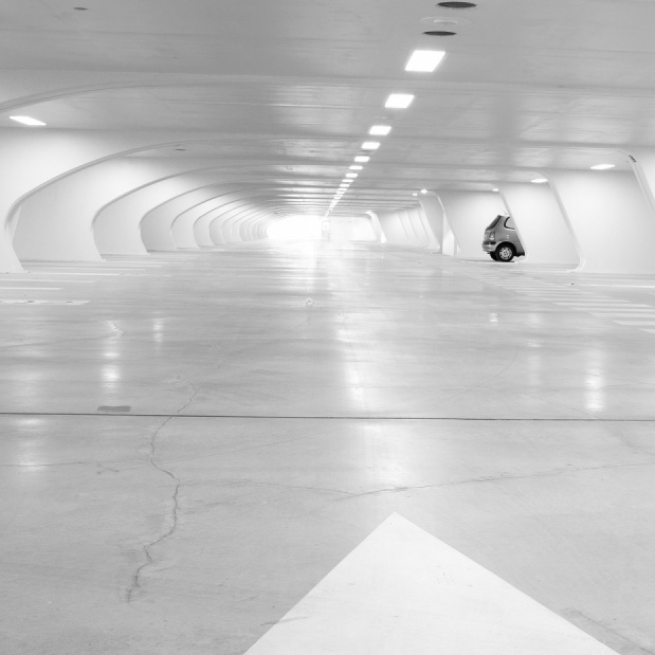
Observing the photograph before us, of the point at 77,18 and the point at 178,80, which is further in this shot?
the point at 178,80

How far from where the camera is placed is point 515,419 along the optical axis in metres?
8.81

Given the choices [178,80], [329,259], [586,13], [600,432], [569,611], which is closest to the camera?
[569,611]

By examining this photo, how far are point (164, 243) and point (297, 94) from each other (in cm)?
3275

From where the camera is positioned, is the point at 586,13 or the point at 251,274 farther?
the point at 251,274

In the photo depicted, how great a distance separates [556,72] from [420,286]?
9679mm

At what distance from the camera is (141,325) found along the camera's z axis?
1610cm

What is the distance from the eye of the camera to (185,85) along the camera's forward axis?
67.2ft

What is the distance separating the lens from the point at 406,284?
93.6ft

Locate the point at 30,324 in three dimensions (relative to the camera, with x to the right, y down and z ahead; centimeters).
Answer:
(-402, -4, 1583)

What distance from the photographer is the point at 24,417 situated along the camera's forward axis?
8.55 m

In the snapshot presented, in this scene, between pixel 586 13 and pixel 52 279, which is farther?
pixel 52 279

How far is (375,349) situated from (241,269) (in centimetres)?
2286

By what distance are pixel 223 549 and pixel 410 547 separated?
853 millimetres

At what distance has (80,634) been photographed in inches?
163

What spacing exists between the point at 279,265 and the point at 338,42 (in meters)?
24.2

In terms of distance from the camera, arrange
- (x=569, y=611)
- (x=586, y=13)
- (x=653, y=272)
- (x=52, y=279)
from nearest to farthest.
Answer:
(x=569, y=611) → (x=586, y=13) → (x=52, y=279) → (x=653, y=272)

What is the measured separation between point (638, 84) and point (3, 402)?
13.8 m

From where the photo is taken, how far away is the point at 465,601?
4538 mm

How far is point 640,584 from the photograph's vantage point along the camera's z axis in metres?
4.73

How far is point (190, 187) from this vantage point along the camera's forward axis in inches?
1957

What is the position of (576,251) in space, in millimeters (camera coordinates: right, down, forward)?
(10718, -3291, 48907)

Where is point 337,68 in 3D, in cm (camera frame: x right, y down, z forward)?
(16, -422, 1879)
